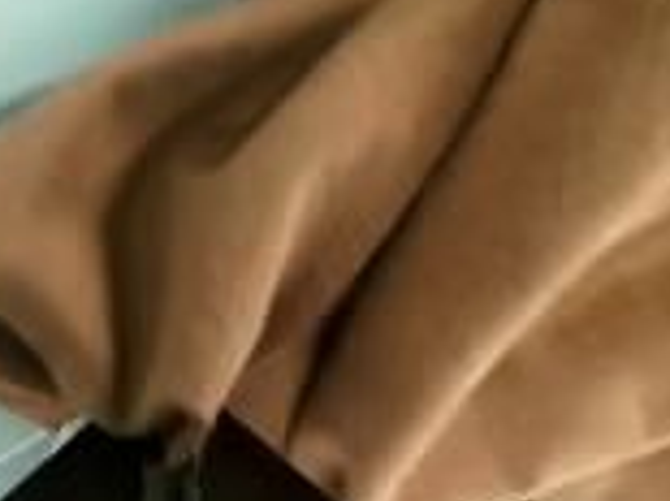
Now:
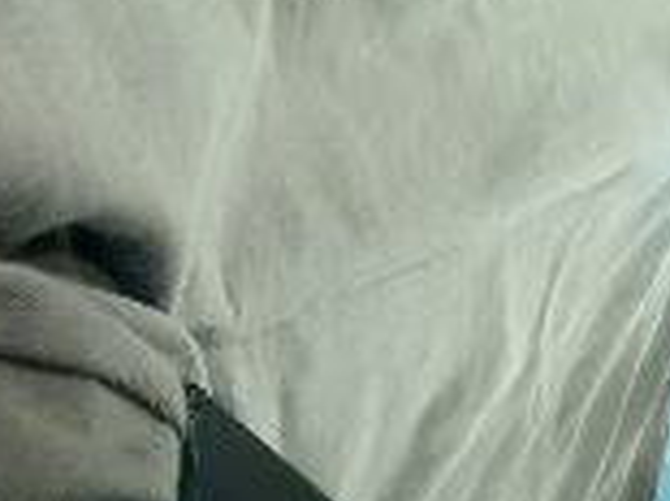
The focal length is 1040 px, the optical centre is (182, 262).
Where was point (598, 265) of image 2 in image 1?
out of view
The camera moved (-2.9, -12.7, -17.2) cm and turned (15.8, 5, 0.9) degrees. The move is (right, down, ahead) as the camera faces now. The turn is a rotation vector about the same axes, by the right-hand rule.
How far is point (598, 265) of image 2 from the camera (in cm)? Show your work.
Match in image 1: out of view, so can't triangulate
Estimated depth ≈ 42.0 cm
